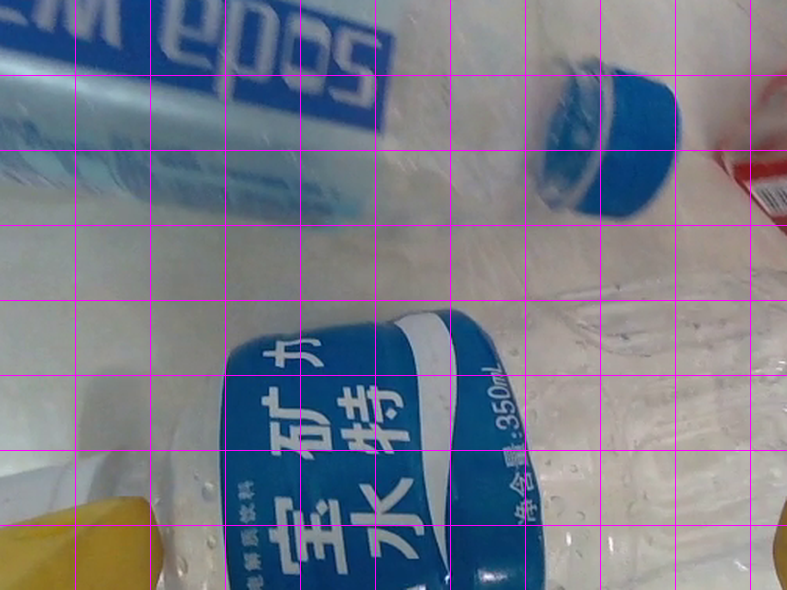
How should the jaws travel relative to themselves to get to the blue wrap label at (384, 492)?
To get to the blue wrap label at (384, 492): 0.5 in to the left, 0.4 in up and 0.1 in back.
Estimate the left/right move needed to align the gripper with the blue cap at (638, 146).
That's 1.4 in to the right.
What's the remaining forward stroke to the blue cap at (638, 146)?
Roughly 2.3 in.
